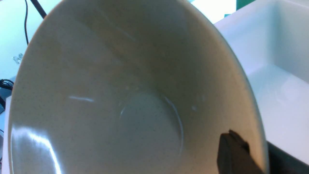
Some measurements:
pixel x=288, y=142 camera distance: 386 millimeters.
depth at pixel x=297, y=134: 392 millimeters.
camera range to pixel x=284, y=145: 383 millimeters.
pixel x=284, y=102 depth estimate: 437 millimeters.
